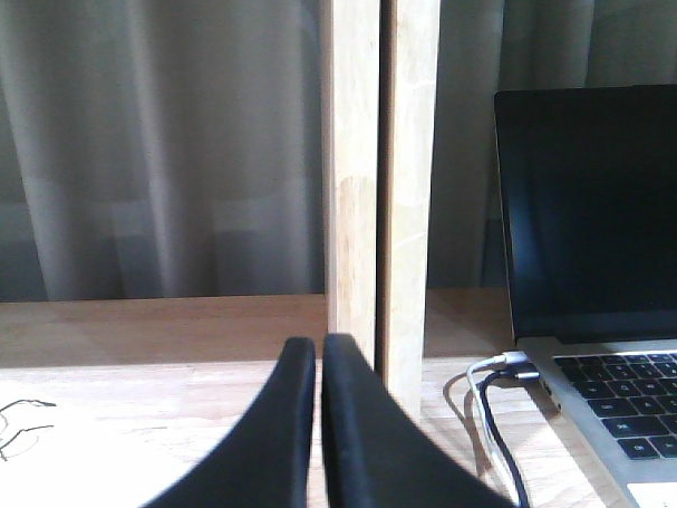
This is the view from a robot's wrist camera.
Q: What is the distance between the camera and the surface at [222, 367]?
Options: 5.4 inches | 8.0 inches | 18.0 inches | 12.0 inches
A: 18.0 inches
Q: How far into the scene is the surface at [512, 236], counting from the camera?
Options: 35.2 inches | 18.5 inches
A: 18.5 inches
Q: Of the surface at [51, 123] and the surface at [119, 490], which one is farther from the camera?
Options: the surface at [119, 490] | the surface at [51, 123]
A: the surface at [51, 123]
Q: Would the surface at [59, 227] be more than 30 inches from the camera in this shot?
Options: No | Yes
A: No
Q: How far from the camera would you say the surface at [470, 401] is?
Options: 62.8 inches | 31.4 inches | 15.7 inches | 125.6 inches
A: 15.7 inches
Q: How far away does the surface at [669, 480] sit from the point where this was shot?
Options: 12.0 inches | 7.8 inches
A: 12.0 inches
